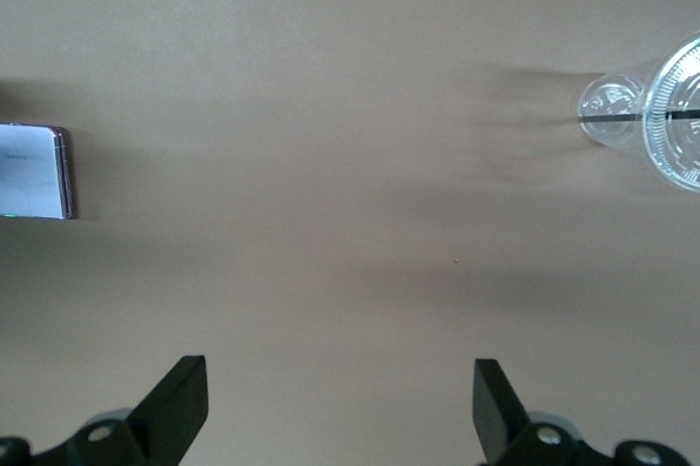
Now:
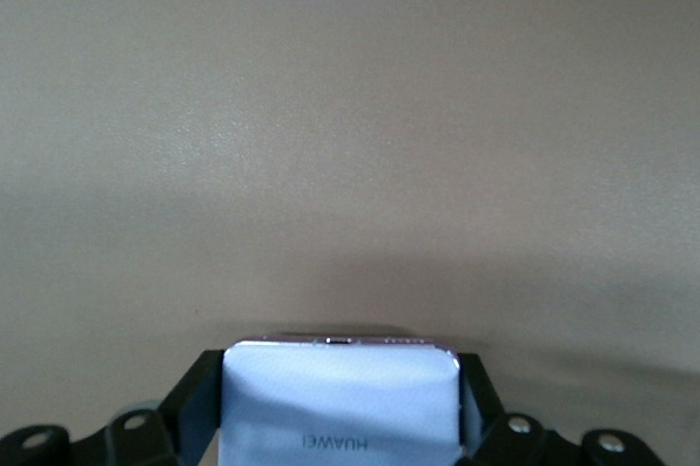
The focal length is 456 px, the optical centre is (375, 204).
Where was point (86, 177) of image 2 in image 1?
[308, 7]
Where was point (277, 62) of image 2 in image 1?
out of view
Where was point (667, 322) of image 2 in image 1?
[556, 49]
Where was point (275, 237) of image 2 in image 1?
[395, 27]
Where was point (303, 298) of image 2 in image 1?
[408, 52]
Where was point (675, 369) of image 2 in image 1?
[559, 68]
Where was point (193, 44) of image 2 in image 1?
out of view
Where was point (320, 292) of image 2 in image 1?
[415, 49]
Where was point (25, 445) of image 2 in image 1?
on the gripper
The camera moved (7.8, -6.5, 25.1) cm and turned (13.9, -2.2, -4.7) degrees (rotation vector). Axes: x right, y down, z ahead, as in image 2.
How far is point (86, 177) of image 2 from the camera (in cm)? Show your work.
Same point in image 1: (308, 7)
Lens distortion: small
With the camera's turn undone = (308, 7) rotated by (-13.9, 2.2, 4.7) degrees = (341, 125)
Shift in x = 341 − 86 = 255 px
Pixels from centre = 341 − 375 = -34 px
Depth = (focal length × move right − pixels from centre × move ahead) ÷ shift = (456 × 7.8 − (-34) × 25.1) ÷ 255 = (3556.8 − (-853.4)) ÷ 255 = 4410.2 ÷ 255 = 17.3 cm
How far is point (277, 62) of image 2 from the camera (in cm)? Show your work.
Same point in image 1: out of view, so can't triangulate
Depth by eye ≈ 16.9 cm
